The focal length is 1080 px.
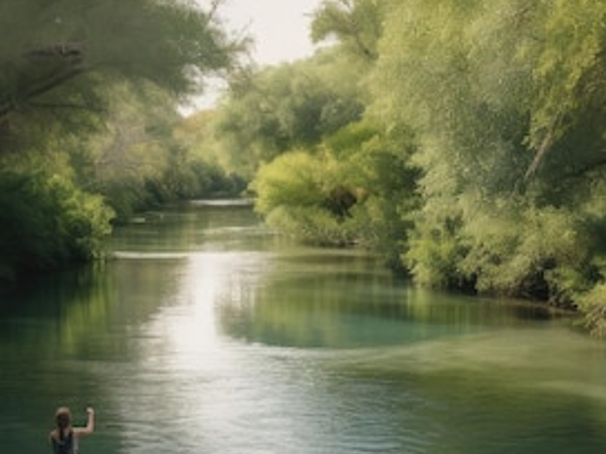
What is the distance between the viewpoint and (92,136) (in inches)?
1394

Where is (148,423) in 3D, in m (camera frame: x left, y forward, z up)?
(2.38, 16.40, -3.03)

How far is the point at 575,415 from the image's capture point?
57.2 ft

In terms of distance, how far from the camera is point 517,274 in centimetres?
3189

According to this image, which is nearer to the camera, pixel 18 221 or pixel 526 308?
pixel 526 308

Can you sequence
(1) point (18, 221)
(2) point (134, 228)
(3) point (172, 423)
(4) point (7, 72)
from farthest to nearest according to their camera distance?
(2) point (134, 228)
(1) point (18, 221)
(4) point (7, 72)
(3) point (172, 423)

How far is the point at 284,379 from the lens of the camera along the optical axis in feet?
66.4

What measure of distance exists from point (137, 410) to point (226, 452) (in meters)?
3.08

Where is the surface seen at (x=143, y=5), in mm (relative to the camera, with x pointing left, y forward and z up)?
(3821, 26209, 5277)

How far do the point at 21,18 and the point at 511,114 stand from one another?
10733 millimetres

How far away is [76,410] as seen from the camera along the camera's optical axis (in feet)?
56.4

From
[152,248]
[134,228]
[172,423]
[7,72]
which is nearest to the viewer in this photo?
[172,423]

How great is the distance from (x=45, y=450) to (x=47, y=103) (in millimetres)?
14102

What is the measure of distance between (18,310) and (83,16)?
9.19 meters

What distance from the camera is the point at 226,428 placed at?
16.2m

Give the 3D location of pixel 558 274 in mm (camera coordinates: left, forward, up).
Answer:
(-6827, 29421, -1305)

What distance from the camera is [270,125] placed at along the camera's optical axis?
55461 millimetres

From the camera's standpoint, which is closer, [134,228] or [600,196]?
[600,196]

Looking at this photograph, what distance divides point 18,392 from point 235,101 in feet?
125

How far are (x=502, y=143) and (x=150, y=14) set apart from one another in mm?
9071

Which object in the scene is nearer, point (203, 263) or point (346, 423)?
point (346, 423)

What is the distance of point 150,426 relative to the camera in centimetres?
1626

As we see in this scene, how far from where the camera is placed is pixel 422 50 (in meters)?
23.4
